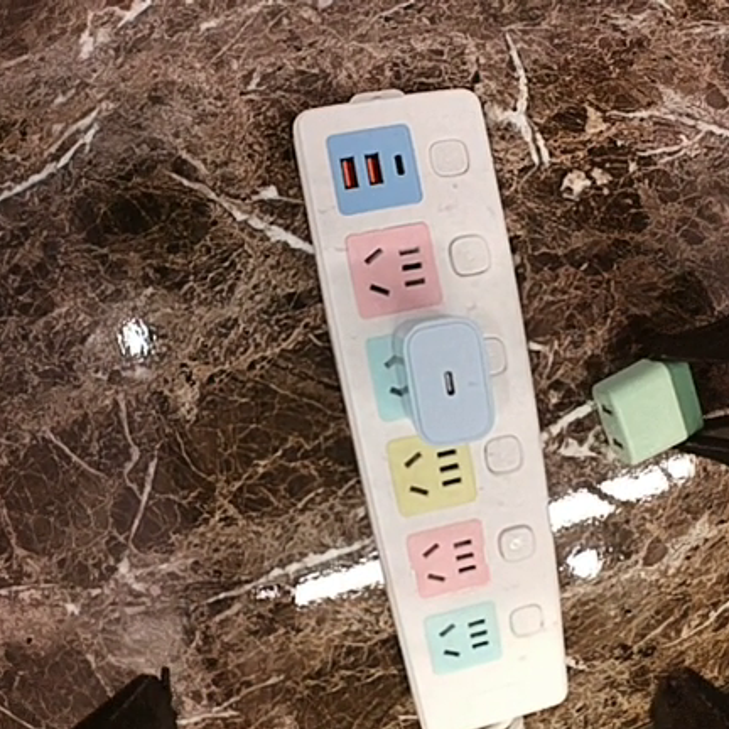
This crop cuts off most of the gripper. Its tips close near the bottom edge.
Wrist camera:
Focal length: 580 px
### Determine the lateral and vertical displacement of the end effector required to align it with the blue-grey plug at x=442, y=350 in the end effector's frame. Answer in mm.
right 8 mm and up 27 mm

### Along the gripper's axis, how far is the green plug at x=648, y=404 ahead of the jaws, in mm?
about 170 mm

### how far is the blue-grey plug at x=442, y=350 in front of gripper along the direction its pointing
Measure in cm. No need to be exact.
about 12 cm

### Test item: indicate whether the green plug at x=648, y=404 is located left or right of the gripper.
right

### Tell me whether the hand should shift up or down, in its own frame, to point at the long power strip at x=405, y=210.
up

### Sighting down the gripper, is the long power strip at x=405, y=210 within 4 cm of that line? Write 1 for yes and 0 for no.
0

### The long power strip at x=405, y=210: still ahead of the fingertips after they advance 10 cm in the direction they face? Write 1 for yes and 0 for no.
1

